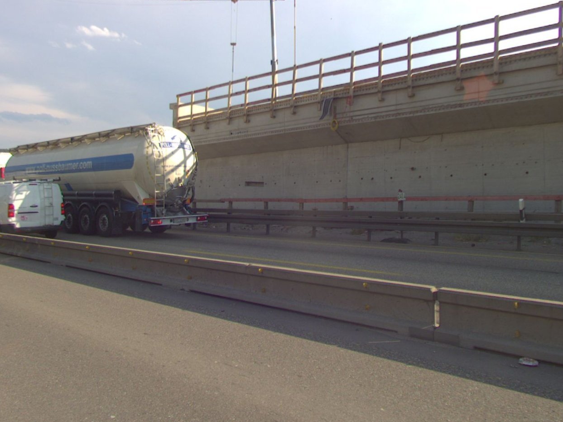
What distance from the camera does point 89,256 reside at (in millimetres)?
8770

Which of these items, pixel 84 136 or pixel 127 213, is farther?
pixel 84 136

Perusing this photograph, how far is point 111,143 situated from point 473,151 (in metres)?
12.4

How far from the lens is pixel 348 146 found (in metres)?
18.4

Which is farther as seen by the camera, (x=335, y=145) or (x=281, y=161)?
(x=281, y=161)

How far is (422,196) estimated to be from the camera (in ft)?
54.3

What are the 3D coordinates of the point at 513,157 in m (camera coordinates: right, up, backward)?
(7.36, 1.67, -14.64)

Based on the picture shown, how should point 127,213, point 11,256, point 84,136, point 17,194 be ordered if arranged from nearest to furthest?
point 11,256 → point 17,194 → point 127,213 → point 84,136

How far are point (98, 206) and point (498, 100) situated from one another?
1381 centimetres

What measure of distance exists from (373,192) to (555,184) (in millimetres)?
5997

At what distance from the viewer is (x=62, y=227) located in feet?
46.9

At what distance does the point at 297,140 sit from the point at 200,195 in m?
5.35

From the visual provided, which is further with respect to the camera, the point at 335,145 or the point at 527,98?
the point at 335,145

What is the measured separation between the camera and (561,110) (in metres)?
13.4

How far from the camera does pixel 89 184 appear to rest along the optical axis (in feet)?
53.4

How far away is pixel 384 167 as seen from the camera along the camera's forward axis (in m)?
17.4

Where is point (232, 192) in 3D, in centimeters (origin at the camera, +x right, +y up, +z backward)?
(-249, 91, -2262)

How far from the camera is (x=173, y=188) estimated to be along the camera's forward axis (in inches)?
570

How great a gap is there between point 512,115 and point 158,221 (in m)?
11.4

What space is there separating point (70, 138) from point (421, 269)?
1431 cm

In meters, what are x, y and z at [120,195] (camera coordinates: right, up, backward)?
(-5.43, 0.51, -14.96)

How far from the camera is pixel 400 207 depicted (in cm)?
1541

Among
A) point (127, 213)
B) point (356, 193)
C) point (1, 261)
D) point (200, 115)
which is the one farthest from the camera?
point (200, 115)
